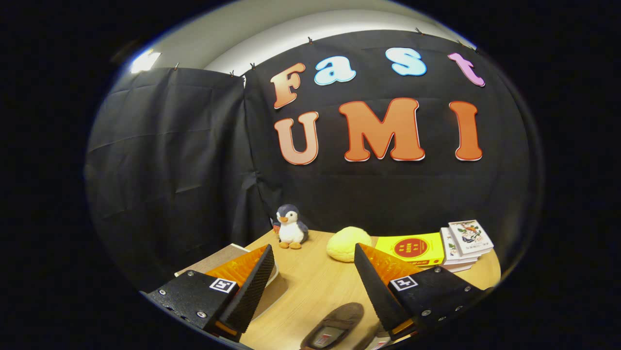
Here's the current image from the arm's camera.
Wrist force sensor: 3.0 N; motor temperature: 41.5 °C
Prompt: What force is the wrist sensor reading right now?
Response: The wrist force sensor reads 3.0 N.

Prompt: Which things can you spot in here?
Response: Penguin plush, rounded yellow object, yellow box, stacked books or boxes, dark slipper-like item, table, black curtain, cutout letters, gripper fingers.

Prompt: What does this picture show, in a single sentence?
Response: It shows a gripper's two fingers over a wooden table holding a penguin plush and other items, with "Fast UMI" in big letters on a black curtain behind.

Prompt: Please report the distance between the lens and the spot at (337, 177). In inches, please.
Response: ~32.8 inches

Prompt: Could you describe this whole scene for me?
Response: A fisheye view shows a light wooden table in front of a black curtain, with colorful cutout letters on the curtain spelling "Fast UMI". On the table are a penguin plush, a rounded yellow object, a yellow box with a red emblem, a small stack of books or boxes, and a dark slipper-like item. Two black and orange gripper fingers with square markers reach in from the bottom.

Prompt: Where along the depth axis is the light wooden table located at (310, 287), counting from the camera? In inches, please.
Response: ~16.2 inches

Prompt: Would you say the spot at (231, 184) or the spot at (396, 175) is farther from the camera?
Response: the spot at (231, 184)

